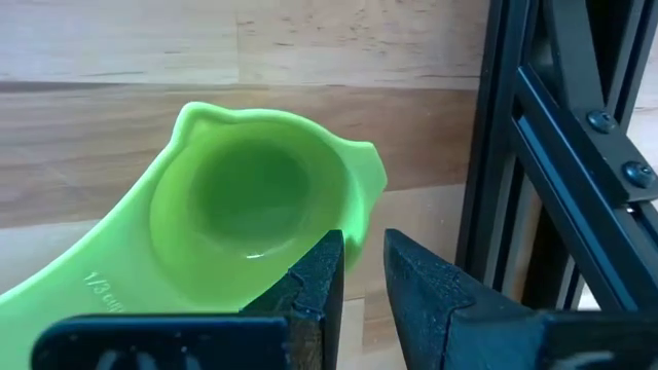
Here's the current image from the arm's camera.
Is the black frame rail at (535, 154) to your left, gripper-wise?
No
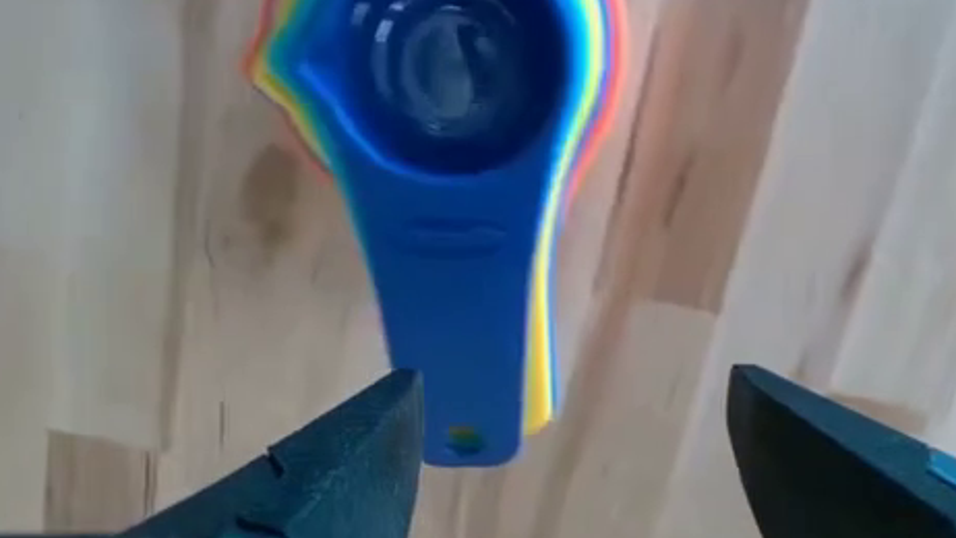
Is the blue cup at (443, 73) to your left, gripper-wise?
Yes
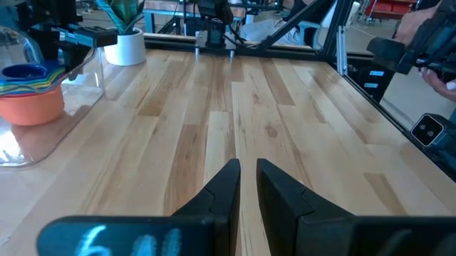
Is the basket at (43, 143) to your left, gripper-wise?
Yes
